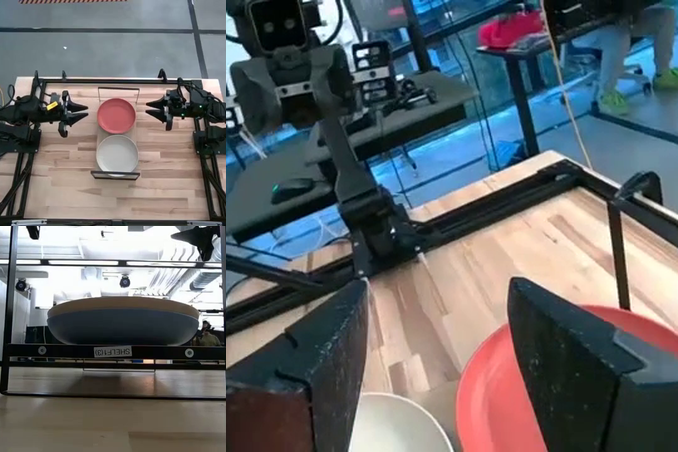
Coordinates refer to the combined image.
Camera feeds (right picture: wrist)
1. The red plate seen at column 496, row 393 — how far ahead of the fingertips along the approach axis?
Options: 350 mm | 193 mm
193 mm
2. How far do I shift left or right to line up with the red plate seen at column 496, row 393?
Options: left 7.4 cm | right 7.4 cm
right 7.4 cm
